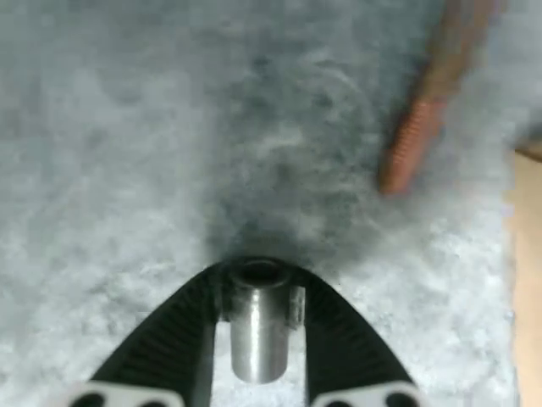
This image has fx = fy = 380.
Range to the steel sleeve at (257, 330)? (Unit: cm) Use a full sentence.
In this image, the depth of the steel sleeve at (257, 330) is roughly 10.6 cm.
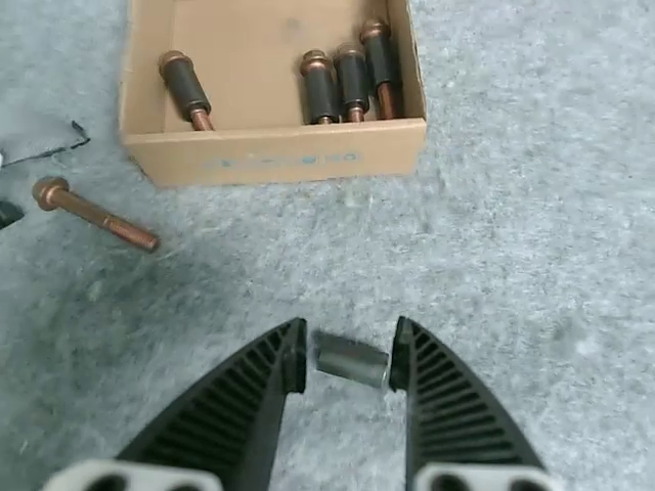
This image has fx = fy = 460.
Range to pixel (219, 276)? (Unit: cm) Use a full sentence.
In this image, the depth of pixel (219, 276) is roughly 25.5 cm.
